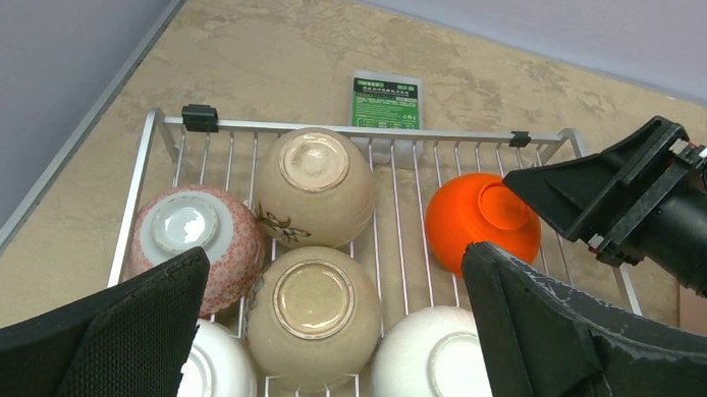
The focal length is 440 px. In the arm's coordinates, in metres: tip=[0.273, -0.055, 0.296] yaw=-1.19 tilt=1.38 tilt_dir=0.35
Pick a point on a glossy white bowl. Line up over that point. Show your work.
Glossy white bowl: at (430, 380)
Going straight down, the gripper lands at: (315, 350)
Error right in the picture ≈ 0.079 m
Error up in the picture ≈ -0.019 m
Picture right, in the arm's axes = (cos(yaw), sin(yaw)) = (cos(-1.19), sin(-1.19)) = (0.372, -0.928)
Picture up, in the arm's axes = (-sin(yaw), cos(yaw)) = (0.928, 0.372)
Move = error right × picture right + error up × picture up = 0.079 × (0.372, -0.928) + (-0.019) × (0.928, 0.372) = (0.012, -0.080) m
New position = tip + move = (0.273, -0.055) + (0.012, -0.080) = (0.285, -0.135) m
Length of the move = √(0.012² + (-0.080)²) = 0.081 m
Lined up before moving (within 0.02 m)? 0.081 ≥ 0.02, so no
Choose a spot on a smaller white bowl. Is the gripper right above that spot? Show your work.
Smaller white bowl: at (217, 393)
Going straight down, the gripper lands at: (315, 350)
Error right in the picture ≈ -0.062 m
Error up in the picture ≈ -0.027 m
Picture right, in the arm's axes = (cos(yaw), sin(yaw)) = (cos(-1.19), sin(-1.19)) = (0.372, -0.928)
Picture up, in the arm's axes = (-sin(yaw), cos(yaw)) = (0.928, 0.372)
Move = error right × picture right + error up × picture up = -0.062 × (0.372, -0.928) + (-0.027) × (0.928, 0.372) = (-0.048, 0.047) m
New position = tip + move = (0.273, -0.055) + (-0.048, 0.047) = (0.225, -0.008) m
Length of the move = √((-0.048)² + 0.047²) = 0.067 m
Lined up (within 0.02 m)? 0.067 ≥ 0.02, so no
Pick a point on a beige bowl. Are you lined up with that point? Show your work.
Beige bowl: at (313, 176)
Going straight down, the gripper lands at: (315, 350)
Error right in the picture ≈ -0.010 m
Error up in the picture ≈ 0.133 m
Picture right, in the arm's axes = (cos(yaw), sin(yaw)) = (cos(-1.19), sin(-1.19)) = (0.372, -0.928)
Picture up, in the arm's axes = (-sin(yaw), cos(yaw)) = (0.928, 0.372)
Move = error right × picture right + error up × picture up = -0.010 × (0.372, -0.928) + 0.133 × (0.928, 0.372) = (0.120, 0.059) m
New position = tip + move = (0.273, -0.055) + (0.120, 0.059) = (0.393, 0.004) m
Length of the move = √(0.120² + 0.059²) = 0.134 m
Lined up (within 0.02 m)? 0.134 ≥ 0.02, so no
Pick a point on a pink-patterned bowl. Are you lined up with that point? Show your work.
Pink-patterned bowl: at (196, 217)
Going straight down, the gripper lands at: (315, 350)
Error right in the picture ≈ -0.097 m
Error up in the picture ≈ 0.094 m
Picture right, in the arm's axes = (cos(yaw), sin(yaw)) = (cos(-1.19), sin(-1.19)) = (0.372, -0.928)
Picture up, in the arm's axes = (-sin(yaw), cos(yaw)) = (0.928, 0.372)
Move = error right × picture right + error up × picture up = -0.097 × (0.372, -0.928) + 0.094 × (0.928, 0.372) = (0.051, 0.125) m
New position = tip + move = (0.273, -0.055) + (0.051, 0.125) = (0.324, 0.070) m
Length of the move = √(0.051² + 0.125²) = 0.135 m
Lined up (within 0.02 m)? 0.135 ≥ 0.02, so no
